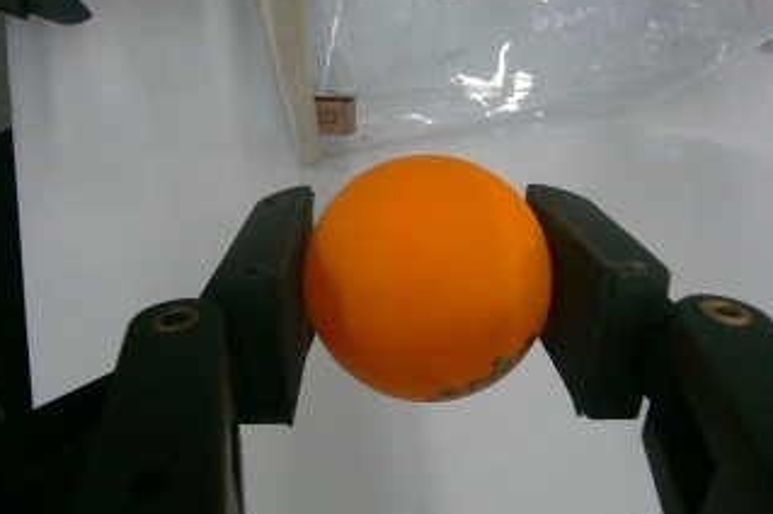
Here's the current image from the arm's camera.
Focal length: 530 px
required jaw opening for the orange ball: 4.3 centimeters
